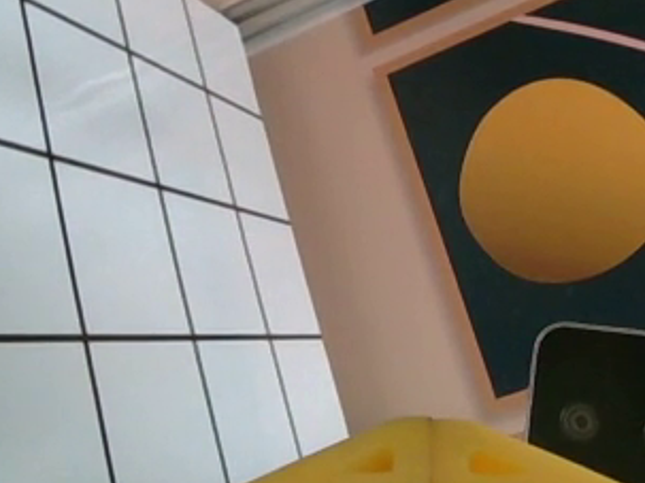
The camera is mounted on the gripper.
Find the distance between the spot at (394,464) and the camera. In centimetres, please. 8.1 centimetres
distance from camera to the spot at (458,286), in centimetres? 72.9 centimetres
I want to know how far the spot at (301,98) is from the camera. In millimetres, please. 797 millimetres
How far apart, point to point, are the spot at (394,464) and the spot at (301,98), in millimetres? 733 millimetres
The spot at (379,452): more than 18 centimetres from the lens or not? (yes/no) no
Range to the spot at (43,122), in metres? 0.470 metres
